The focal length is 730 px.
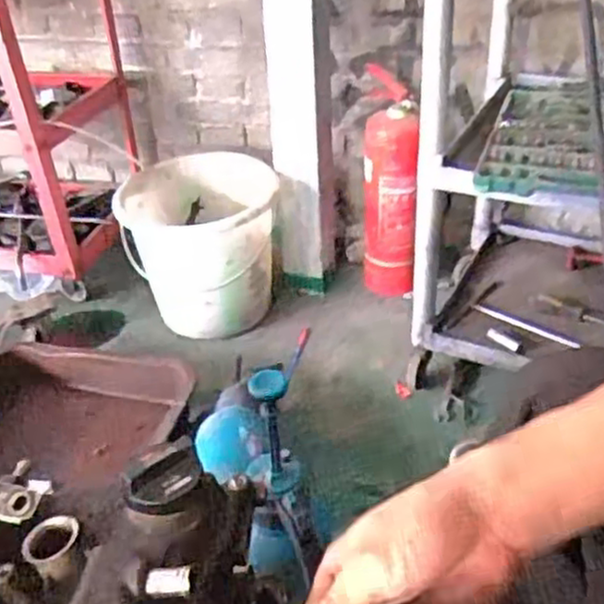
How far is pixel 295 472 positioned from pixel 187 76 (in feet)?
3.882

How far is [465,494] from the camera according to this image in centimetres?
35.0

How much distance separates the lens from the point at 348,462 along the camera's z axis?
1280mm

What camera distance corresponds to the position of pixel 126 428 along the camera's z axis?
1.350m

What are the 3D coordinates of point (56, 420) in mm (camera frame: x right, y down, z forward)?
(-452, 219, 1325)

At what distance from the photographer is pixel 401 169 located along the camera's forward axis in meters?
1.523

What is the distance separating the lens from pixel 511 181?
42.68 inches

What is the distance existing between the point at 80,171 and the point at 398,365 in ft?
3.307

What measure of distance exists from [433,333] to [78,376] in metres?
0.686

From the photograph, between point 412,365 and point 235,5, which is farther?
point 235,5

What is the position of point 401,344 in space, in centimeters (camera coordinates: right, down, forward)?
(21.4, 9.1, 158.5)

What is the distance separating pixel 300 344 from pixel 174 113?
703 mm

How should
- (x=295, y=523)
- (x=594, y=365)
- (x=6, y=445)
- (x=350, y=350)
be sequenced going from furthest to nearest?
(x=350, y=350), (x=594, y=365), (x=6, y=445), (x=295, y=523)

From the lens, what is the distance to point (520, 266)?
5.066 ft

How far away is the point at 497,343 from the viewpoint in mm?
1320

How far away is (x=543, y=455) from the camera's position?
1.184ft

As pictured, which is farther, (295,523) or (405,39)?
(405,39)

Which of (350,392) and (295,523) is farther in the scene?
(350,392)

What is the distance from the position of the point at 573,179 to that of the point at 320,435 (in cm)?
60.9

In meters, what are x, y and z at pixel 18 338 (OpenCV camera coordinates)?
(-0.595, 0.077, 1.504)

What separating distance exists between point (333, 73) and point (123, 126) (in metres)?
0.500

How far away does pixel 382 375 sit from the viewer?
1.515 meters

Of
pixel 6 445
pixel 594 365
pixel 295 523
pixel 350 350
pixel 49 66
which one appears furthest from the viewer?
pixel 49 66
